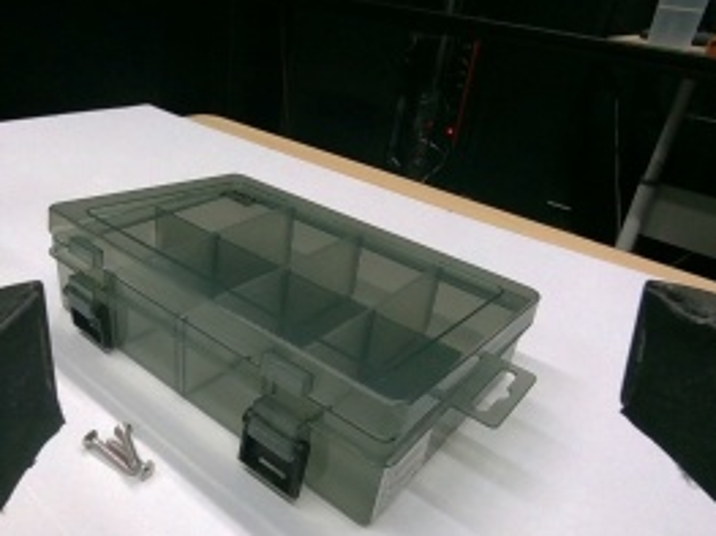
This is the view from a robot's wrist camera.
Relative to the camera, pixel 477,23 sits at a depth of 1221 mm.
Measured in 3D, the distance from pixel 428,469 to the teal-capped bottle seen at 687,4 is 1264 mm.
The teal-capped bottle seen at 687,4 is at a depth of 1193 mm.
